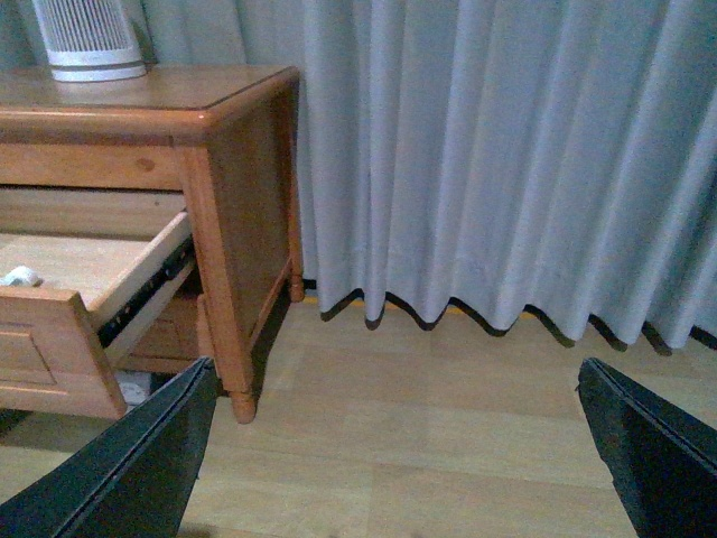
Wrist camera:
the nightstand @ (x=214, y=168) z distance from camera ... 0.499 meters
real distance the nightstand @ (x=214, y=168) to pixel (x=632, y=348) ... 0.884 meters
depth reading for pixel (x=501, y=209) ... 0.819 meters
pixel (x=632, y=348) behind pixel (x=691, y=231) (depth) ... 0.143 meters
pixel (x=109, y=374)/pixel (x=471, y=309) closer to camera ... pixel (x=109, y=374)
pixel (x=202, y=256) z distance from camera ... 0.548 meters
depth at pixel (x=202, y=344) ... 0.641 meters
